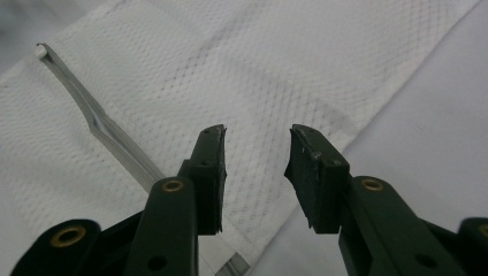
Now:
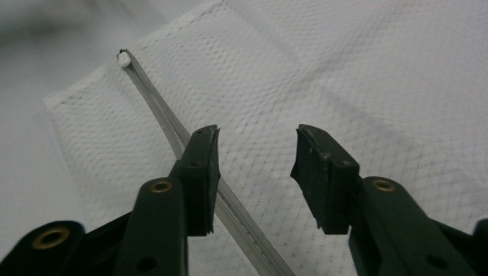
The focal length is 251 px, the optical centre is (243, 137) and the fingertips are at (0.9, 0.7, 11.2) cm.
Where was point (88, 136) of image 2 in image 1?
[7, 123]
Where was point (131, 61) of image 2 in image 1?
[47, 52]
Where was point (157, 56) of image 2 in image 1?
[74, 46]
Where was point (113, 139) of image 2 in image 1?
[33, 124]
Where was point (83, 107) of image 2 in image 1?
[2, 100]
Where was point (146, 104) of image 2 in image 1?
[65, 88]
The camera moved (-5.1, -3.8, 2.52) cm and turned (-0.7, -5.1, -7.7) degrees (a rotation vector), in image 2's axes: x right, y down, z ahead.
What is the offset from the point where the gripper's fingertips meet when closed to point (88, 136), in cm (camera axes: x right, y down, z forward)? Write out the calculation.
In image 1: (7, 123)
Lens distortion: small
Without the rotation = (7, 123) rotated by (0.7, 5.1, 7.7) degrees = (49, 93)
Parallax in y = 93 − 136 = -43 px
Pixels from centre = 93 − 137 = -44 px
Depth = (focal length × move down − pixels from centre × move ahead) ÷ parallax = (251 × (-3.8) − (-44) × 2.52) ÷ (-43) = (-953.8 − (-110.88)) ÷ (-43) = -842.92 ÷ (-43) = 19.6 cm
Right of the camera ≈ -12.3 cm
Down from the camera ≈ -0.1 cm
Offset = (right, down, depth) − fingertips = (-12.3, -0.1, 19.6) − (0.9, 0.7, 11.2) = (-13.2, -0.8, 8.4) cm
Would the fingertips close on that exact spot? no
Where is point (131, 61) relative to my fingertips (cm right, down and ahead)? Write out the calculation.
In image 1: (47, 52)
Lens distortion: small
Without the rotation = (47, 52) rotated by (0.7, 5.1, 7.7) degrees = (92, 31)
Parallax in x = 92 − 131 = -39 px
Pixels from centre = 92 − 243 = -151 px
Depth = (focal length × move right − pixels from centre × move ahead) ÷ parallax = (251 × (-5.1) − (-151) × 2.52) ÷ (-39) = (-1280.1 − (-380.52)) ÷ (-39) = -899.58 ÷ (-39) = 23.1 cm
Right of the camera = (x − centre x) × depth ÷ focal length = (131 − 243) × 23.1 ÷ 251 = -10.3 cm
Down from the camera = (y − centre y) × depth ÷ focal length = (61 − 137) × 23.1 ÷ 251 = -7.0 cm
Offset = (right, down, depth) − fingertips = (-10.3, -7.0, 23.1) − (0.9, 0.7, 11.2) = (-11.2, -7.7, 11.9) cm
Would the fingertips close on that exact spot? no
